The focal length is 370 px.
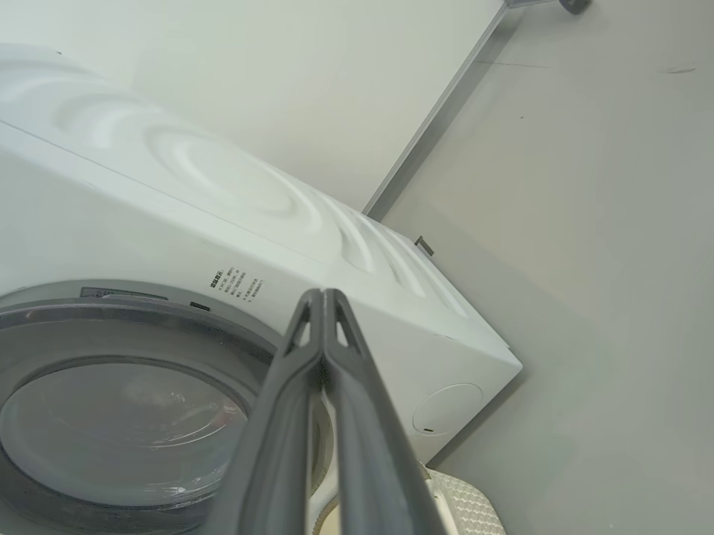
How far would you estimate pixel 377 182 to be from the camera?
39.30 inches

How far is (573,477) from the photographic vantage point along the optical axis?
0.442 m

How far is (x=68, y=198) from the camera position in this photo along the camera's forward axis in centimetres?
29.0

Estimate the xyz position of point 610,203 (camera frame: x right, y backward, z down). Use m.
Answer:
(0.367, -0.580, -0.092)

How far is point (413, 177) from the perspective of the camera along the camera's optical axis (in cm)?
110.9

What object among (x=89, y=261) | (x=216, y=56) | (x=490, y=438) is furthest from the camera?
(x=216, y=56)

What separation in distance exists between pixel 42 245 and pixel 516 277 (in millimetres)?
663

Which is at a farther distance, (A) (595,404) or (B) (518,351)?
(B) (518,351)

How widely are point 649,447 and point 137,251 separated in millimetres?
562

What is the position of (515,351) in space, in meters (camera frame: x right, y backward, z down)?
(0.244, -0.589, 0.132)

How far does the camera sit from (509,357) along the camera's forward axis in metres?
0.531

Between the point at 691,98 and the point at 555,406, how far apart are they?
0.459 metres

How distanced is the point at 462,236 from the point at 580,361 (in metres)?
0.377

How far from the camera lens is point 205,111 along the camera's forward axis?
2.731 feet

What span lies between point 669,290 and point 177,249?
554mm

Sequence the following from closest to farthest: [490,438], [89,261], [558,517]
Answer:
[89,261], [558,517], [490,438]

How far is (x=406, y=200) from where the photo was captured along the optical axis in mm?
1090

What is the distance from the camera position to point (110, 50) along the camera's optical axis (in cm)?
74.0

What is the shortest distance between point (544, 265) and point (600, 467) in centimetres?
30.4

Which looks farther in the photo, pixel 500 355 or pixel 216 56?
pixel 216 56

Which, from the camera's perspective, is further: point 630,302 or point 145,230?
point 630,302

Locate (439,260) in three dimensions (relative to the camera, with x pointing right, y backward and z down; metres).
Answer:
(0.179, -0.846, -0.014)

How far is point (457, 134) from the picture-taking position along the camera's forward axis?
1023mm
